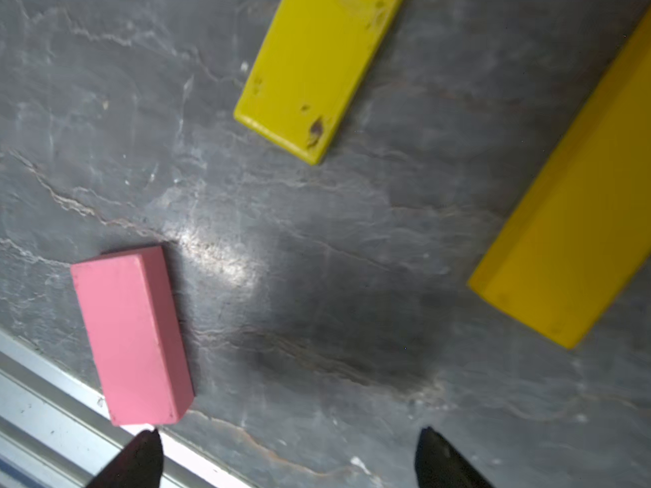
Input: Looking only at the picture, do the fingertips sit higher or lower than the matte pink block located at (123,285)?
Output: The fingertips are lower in the picture.
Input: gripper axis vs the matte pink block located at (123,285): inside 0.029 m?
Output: no
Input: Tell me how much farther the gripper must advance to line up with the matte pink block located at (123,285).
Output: That'd be 1.4 in.
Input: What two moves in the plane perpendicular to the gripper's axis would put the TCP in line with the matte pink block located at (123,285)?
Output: The gripper should go 2.4 in left and 1.1 in up.
